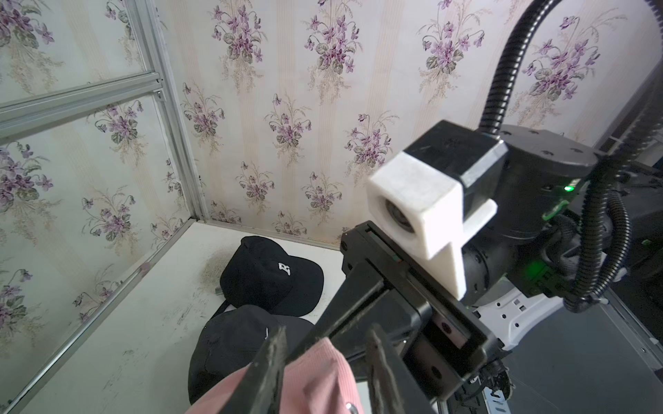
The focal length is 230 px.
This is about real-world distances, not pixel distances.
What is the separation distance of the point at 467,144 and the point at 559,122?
0.64 meters

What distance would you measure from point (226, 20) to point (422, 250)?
0.63 m

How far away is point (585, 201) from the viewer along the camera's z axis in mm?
158

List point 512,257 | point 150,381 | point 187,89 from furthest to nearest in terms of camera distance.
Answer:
point 187,89
point 150,381
point 512,257

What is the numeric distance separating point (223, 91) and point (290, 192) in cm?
30.8

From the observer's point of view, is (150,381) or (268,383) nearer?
(268,383)

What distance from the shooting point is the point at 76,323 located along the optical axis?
0.50 metres

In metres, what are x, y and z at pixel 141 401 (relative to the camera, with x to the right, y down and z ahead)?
(-0.324, 0.322, 0.404)

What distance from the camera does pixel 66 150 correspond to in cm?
43.5

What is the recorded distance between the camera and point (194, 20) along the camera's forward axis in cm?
51.4

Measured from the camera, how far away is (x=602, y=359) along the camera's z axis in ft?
1.74

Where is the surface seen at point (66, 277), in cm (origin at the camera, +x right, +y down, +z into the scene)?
(-52.9, 13.9, 47.0)

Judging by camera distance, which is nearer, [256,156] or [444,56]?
[444,56]

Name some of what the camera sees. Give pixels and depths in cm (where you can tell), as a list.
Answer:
- metal buckle (349, 406)
- raised pink strap (322, 375): 10.9 cm

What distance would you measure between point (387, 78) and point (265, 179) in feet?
1.40

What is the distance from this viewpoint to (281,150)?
65.7 centimetres

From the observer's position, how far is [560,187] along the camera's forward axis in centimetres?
13.4

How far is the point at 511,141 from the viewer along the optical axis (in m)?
0.15
